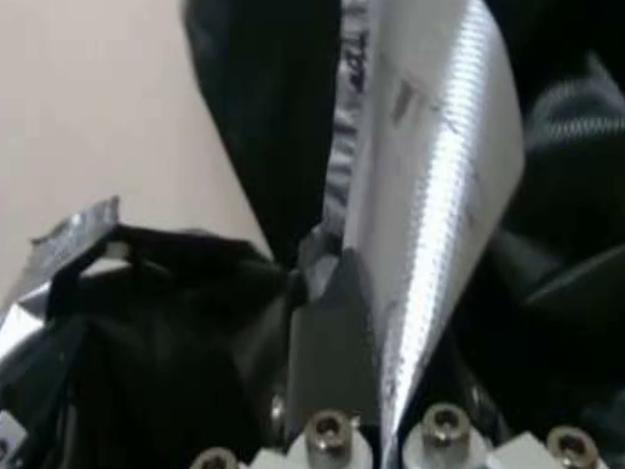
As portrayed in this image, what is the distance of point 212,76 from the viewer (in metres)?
0.426

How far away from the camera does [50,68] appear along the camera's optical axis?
555mm

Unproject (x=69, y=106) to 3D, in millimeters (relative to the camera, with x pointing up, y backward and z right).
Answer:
(92, -562, -231)

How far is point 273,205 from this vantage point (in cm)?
44.0

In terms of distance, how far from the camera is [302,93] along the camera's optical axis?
1.363 ft

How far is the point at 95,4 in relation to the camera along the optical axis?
51.5cm

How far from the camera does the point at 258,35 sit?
0.413m

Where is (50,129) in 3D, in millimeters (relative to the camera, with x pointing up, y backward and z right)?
(78, -580, -258)

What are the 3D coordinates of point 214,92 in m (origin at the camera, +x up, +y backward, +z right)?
(0.077, -0.427, -0.071)

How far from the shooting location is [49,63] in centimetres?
55.5

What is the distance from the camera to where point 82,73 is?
54.3cm

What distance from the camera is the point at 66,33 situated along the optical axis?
536 millimetres

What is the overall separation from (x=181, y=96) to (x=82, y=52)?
103 millimetres
